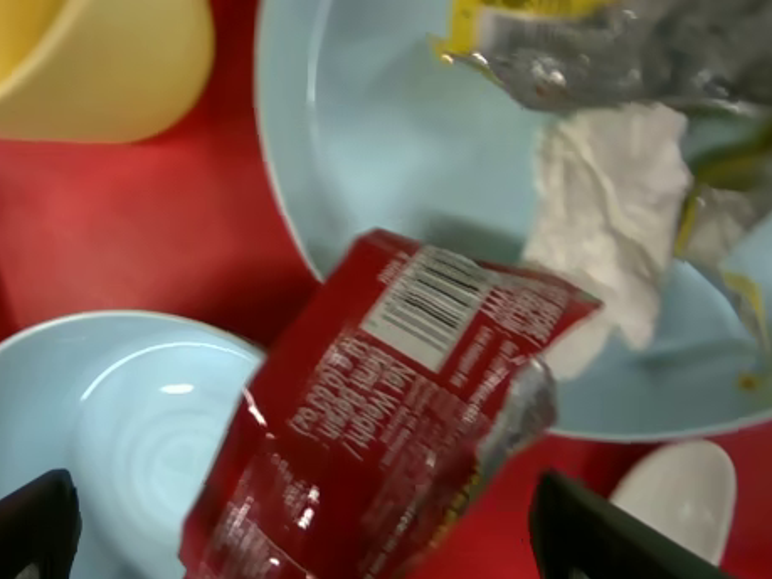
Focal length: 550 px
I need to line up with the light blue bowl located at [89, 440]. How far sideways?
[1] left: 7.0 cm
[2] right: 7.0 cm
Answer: 1
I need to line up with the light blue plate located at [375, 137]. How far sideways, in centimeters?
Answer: Right: 2.0 cm.
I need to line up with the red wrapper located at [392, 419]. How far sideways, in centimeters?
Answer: Right: 1.7 cm.
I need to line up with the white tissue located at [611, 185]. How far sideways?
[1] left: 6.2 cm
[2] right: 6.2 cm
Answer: 2
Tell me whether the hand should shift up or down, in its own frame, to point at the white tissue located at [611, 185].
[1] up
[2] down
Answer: 1
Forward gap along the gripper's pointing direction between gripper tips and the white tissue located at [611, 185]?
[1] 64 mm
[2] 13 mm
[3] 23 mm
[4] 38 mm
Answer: 4
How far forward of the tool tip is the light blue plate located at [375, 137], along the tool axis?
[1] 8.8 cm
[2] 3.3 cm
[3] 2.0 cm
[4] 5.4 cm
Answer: 1
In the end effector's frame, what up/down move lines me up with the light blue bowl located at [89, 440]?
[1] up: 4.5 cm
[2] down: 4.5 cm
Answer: 2
